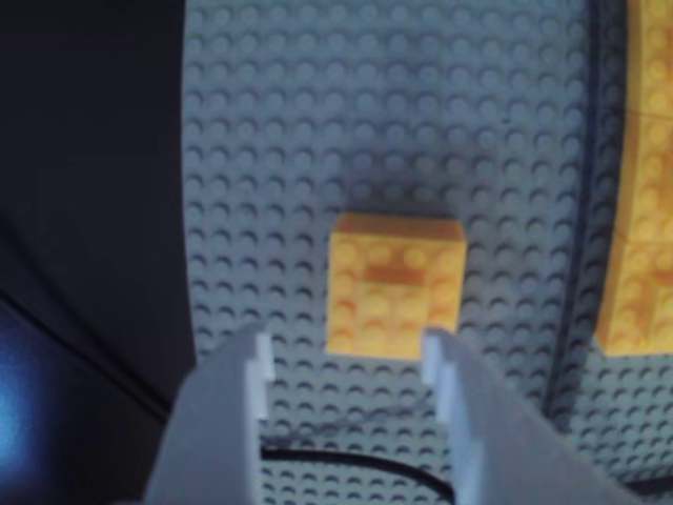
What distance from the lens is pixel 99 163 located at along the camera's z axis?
180 mm

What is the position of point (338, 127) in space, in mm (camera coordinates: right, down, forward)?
(14, -68, 168)

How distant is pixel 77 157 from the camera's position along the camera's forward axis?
17.9 centimetres

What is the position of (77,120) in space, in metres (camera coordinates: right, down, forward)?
(-0.109, -0.074, 0.174)

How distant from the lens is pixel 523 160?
167mm

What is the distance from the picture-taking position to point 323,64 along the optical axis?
0.162 meters

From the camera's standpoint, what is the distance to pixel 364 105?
0.165 meters

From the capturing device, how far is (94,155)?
0.179 meters

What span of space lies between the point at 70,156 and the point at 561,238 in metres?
0.241

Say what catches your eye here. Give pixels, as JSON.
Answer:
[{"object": "cube", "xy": [394, 282]}, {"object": "grid", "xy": [569, 210]}]

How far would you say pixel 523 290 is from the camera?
185 mm

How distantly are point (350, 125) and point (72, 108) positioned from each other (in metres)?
0.131

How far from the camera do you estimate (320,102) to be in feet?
0.543

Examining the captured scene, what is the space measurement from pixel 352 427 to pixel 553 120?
190 millimetres
